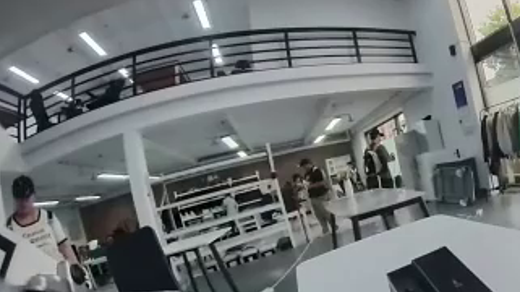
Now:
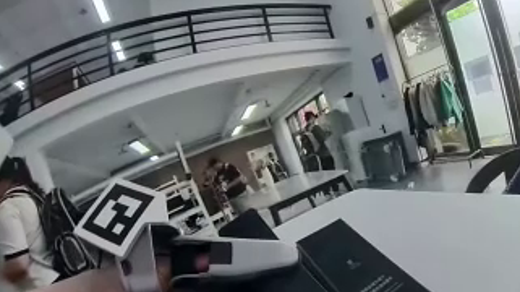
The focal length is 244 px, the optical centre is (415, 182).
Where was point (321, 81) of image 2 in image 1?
[402, 102]
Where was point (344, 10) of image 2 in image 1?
[428, 37]
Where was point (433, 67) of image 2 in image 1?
[512, 97]
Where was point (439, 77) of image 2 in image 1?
[518, 107]
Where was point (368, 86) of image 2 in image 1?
[447, 111]
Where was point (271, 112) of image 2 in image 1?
[352, 126]
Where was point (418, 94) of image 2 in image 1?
[495, 123]
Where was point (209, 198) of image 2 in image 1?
[289, 197]
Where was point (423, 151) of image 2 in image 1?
[495, 179]
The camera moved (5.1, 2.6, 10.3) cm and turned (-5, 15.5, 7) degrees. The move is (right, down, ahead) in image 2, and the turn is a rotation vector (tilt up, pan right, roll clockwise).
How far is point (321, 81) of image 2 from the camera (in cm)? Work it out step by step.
Same point in image 1: (402, 102)
Lens distortion: too large to triangulate
Depth ≈ 520.1 cm
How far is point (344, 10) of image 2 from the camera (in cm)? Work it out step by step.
Same point in image 1: (428, 37)
Lens distortion: too large to triangulate
Depth ≈ 404.1 cm
